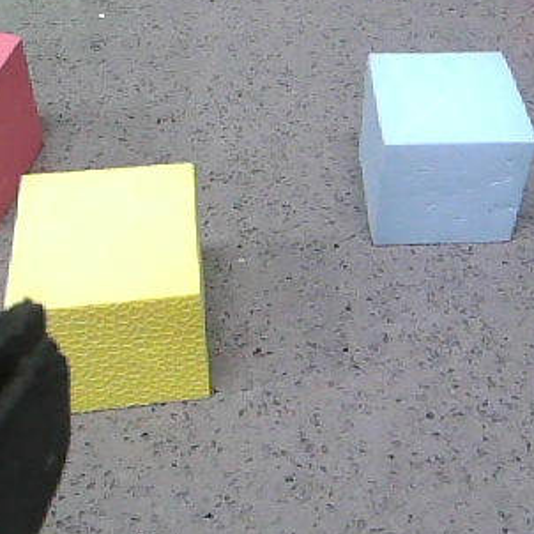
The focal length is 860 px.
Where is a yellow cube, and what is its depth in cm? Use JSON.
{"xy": [106, 237], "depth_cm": 28.9}
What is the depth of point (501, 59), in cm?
37.5
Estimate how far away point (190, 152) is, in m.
0.409
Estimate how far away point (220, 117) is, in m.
0.429
